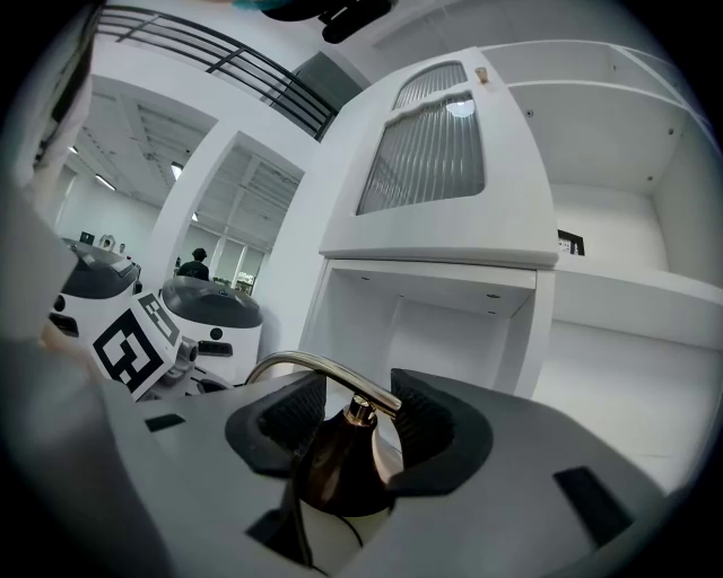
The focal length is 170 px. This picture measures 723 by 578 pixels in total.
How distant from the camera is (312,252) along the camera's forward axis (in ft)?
2.854

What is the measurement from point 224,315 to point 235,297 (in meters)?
0.095

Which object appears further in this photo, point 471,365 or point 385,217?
point 471,365

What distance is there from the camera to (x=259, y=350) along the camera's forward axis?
3.289 ft

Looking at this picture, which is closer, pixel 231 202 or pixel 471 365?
pixel 471 365

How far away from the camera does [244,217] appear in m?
3.071

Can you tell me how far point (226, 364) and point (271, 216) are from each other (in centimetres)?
310.0

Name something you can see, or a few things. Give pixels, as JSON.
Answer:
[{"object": "bronze cap", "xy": [333, 457]}]

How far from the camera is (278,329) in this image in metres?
0.903

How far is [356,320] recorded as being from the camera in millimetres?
325

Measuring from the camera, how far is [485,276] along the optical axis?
0.412ft

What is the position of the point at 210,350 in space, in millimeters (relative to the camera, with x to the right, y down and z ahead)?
(-619, 264, 541)

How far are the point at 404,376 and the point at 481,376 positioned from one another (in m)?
0.307

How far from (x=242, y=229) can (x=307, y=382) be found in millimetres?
4913

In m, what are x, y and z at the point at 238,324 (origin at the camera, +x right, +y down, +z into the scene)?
(-0.537, 0.168, 0.646)

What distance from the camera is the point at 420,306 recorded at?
396 millimetres

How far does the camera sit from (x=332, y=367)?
0.295 feet

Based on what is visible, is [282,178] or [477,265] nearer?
[477,265]
